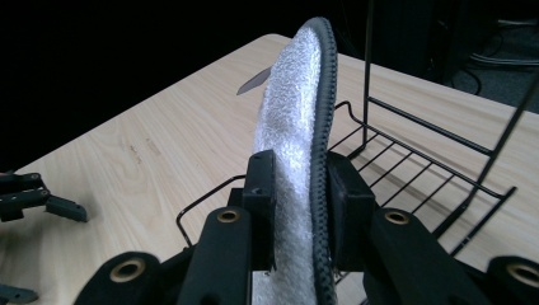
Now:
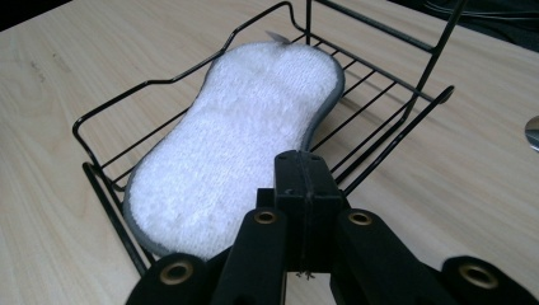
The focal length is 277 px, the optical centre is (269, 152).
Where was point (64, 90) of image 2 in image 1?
[156, 171]
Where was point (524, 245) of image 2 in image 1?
out of view
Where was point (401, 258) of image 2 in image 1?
on the gripper
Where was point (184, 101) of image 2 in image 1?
hidden
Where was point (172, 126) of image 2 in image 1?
hidden
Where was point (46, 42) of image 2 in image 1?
[141, 128]
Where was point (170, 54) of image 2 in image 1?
[241, 138]
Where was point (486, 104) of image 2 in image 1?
out of view
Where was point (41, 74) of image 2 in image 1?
[138, 156]
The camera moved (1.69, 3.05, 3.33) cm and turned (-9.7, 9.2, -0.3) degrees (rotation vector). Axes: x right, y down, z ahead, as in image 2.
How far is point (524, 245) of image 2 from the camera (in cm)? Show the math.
Match in image 1: out of view, so can't triangulate
Depth by eye ≈ 15.7 cm
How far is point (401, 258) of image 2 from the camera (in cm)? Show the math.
Match in image 1: it moves with the camera, so can't triangulate
Depth by eye ≈ 5.5 cm
